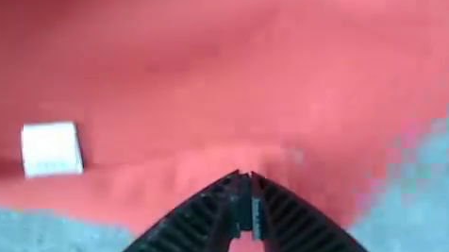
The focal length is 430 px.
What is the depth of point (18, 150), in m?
0.155
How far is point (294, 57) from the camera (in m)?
0.157
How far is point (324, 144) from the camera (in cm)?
17.1
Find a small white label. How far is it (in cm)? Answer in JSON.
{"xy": [50, 144], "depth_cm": 15.4}
